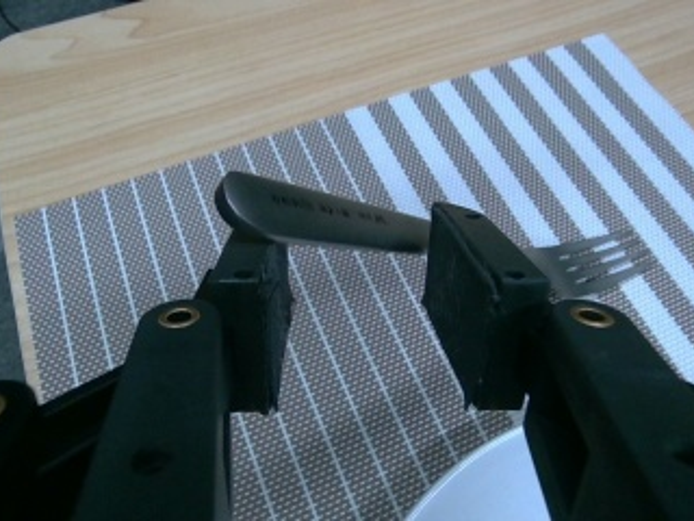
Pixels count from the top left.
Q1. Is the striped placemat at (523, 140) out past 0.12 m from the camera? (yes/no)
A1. yes

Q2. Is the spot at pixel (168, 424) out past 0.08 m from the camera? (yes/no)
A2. no

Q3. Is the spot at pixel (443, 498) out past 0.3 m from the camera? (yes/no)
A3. no

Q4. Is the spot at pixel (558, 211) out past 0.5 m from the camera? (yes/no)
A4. no

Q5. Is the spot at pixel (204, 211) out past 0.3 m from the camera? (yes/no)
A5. no

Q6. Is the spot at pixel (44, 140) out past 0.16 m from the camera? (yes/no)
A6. yes

